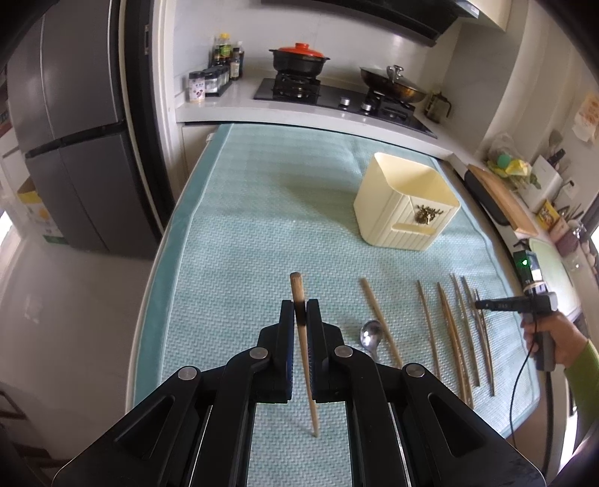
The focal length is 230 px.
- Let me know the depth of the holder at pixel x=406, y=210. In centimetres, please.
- 33.8 centimetres
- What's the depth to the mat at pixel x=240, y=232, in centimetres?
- 38.2 centimetres
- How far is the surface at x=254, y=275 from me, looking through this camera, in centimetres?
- 34.1 centimetres
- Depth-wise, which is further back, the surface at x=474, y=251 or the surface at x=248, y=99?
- The surface at x=248, y=99
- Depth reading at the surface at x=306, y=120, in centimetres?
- 65.9 centimetres
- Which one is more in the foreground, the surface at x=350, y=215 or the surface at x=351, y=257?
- The surface at x=351, y=257
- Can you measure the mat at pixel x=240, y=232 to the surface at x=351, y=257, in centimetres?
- 19.4 centimetres
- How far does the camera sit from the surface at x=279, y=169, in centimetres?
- 52.1 centimetres
